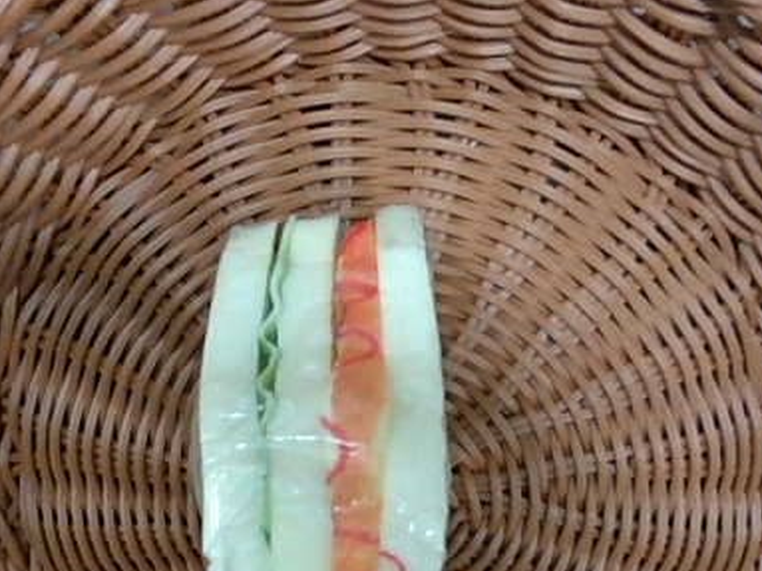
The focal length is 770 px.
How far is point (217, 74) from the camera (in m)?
0.190
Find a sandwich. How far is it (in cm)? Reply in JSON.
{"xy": [329, 488], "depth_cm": 13.5}
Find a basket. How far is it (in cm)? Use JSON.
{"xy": [697, 287], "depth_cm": 19.9}
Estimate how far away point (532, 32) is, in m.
0.176
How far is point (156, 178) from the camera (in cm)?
20.2
